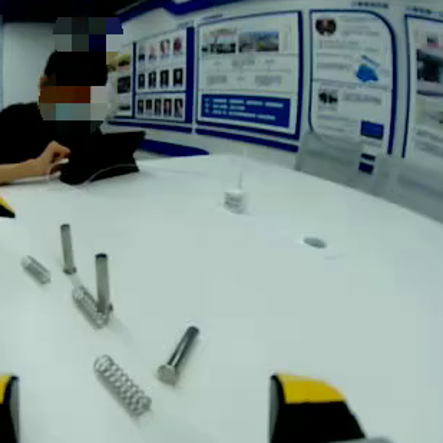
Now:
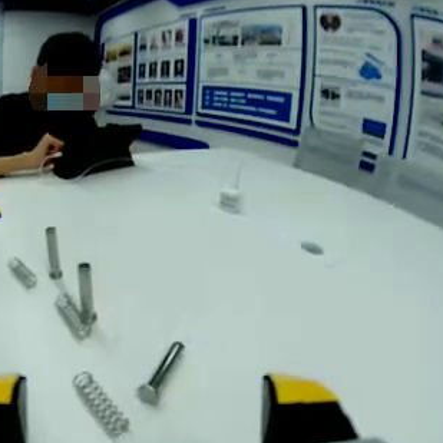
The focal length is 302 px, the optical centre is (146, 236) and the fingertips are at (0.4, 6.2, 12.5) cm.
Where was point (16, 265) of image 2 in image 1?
[30, 263]
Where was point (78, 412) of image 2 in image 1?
[97, 395]
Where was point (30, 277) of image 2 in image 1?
[44, 273]
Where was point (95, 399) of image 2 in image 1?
[116, 381]
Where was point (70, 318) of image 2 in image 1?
[87, 309]
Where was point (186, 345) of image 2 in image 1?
[200, 330]
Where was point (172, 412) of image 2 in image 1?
[189, 395]
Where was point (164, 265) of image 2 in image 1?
[174, 260]
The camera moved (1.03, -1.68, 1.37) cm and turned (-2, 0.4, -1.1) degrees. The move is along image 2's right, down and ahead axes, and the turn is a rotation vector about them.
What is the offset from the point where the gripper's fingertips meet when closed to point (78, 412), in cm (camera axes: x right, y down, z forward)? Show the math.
In image 1: (97, 395)
Lens distortion: too large to triangulate
Depth by eye ≈ 17.9 cm
Right of the camera ≈ -4.7 cm
Down from the camera ≈ 12.1 cm
Offset = (right, down, depth) - fingertips = (-4.7, 12.1, 17.9) - (0.4, 6.2, 12.5) = (-5.1, 5.9, 5.4) cm
Would closing now pinch that exact spot? no
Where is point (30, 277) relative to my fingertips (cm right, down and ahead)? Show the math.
In image 1: (44, 273)
Lens distortion: small
Corrected for the turn = (44, 273) rotated by (2, -0.4, 1.1) degrees = (41, 260)
Parallax in y = 260 - 277 = -17 px
Pixels from centre = 260 - 236 = 24 px
Depth = (focal length * move down - pixels from centre * move ahead) / parallax = (302 * (-1.68) - 24 * 1.37) / (-17) = (-507.36 - 32.88) / (-17) = -540.24 / (-17) = 31.8 cm
Right of the camera ≈ -12.9 cm
Down from the camera ≈ 4.6 cm
Offset = (right, down, depth) - fingertips = (-12.9, 4.6, 31.8) - (0.4, 6.2, 12.5) = (-13.3, -1.6, 19.3) cm
Would closing now pinch that exact spot? no
